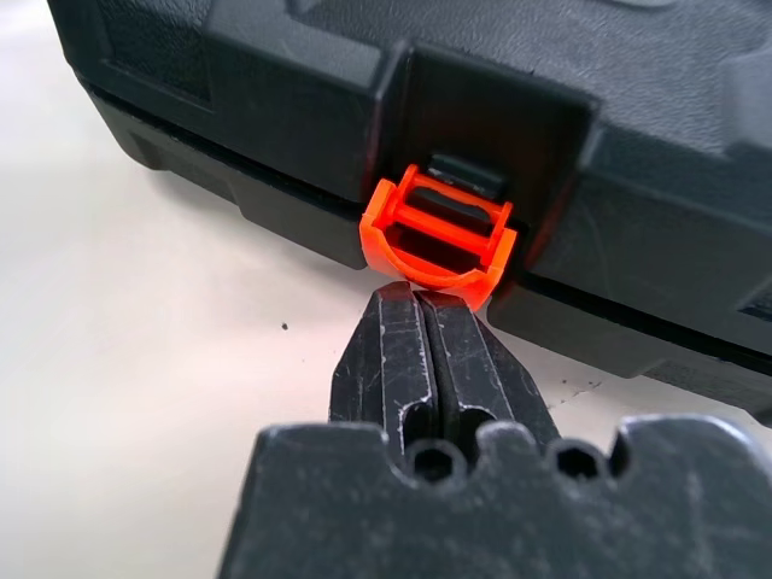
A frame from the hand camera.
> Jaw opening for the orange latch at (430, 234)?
Roughly 28 mm.
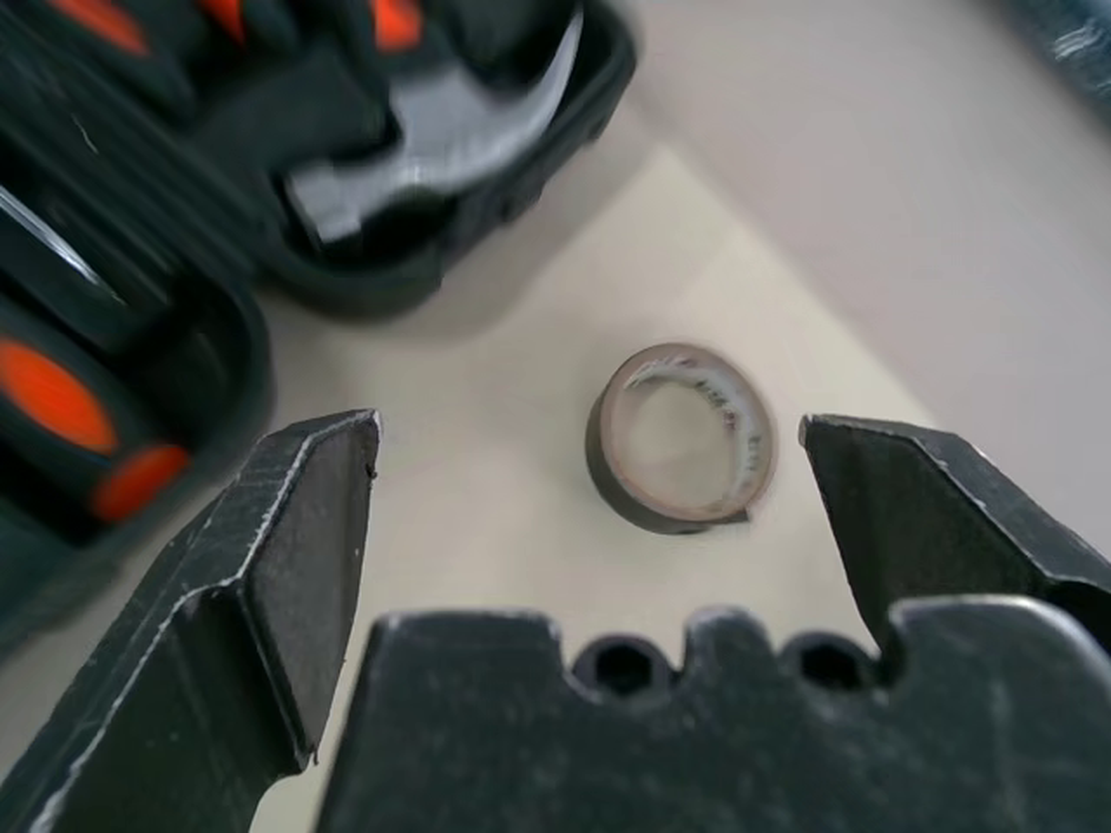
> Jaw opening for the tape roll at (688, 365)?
Roughly 50 mm.
